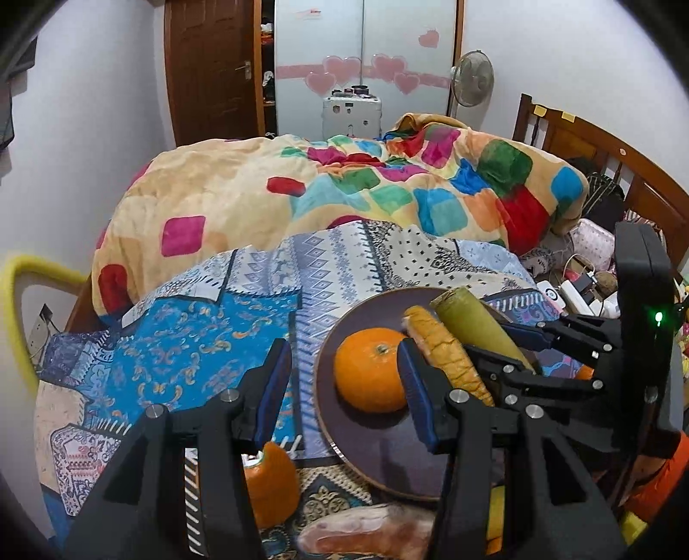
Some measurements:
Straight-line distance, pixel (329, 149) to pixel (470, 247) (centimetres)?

59.0 centimetres.

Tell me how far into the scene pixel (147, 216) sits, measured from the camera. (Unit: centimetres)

43.3 centimetres.

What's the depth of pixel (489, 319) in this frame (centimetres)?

17.1 centimetres.

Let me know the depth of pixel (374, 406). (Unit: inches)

6.2 inches.

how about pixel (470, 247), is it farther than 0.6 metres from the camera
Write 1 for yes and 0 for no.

0

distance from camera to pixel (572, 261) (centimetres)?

65.4 centimetres.

